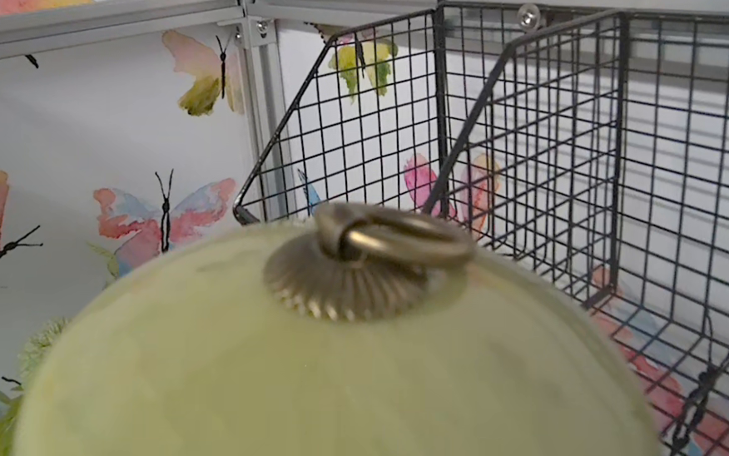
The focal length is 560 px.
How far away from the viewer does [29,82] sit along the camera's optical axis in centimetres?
45.4

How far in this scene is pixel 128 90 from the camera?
503mm

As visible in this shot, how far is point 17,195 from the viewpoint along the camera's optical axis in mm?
480

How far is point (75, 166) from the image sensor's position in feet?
1.64

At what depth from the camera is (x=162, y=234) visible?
22.47 inches

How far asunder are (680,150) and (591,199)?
0.05m

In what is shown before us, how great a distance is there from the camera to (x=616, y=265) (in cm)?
31.4

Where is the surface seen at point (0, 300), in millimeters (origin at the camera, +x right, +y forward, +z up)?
(-332, 500, -60)

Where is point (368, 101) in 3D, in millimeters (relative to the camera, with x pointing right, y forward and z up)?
(3, 445, 97)

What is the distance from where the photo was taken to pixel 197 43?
52.4 centimetres

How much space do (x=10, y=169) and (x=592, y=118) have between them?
46.4 centimetres

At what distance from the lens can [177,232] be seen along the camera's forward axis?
58.1 cm

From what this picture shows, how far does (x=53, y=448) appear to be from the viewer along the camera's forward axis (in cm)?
6.0

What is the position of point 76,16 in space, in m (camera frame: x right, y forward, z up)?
(-0.241, 0.431, 0.165)

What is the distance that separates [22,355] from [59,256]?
93 millimetres

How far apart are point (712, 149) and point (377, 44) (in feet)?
0.77
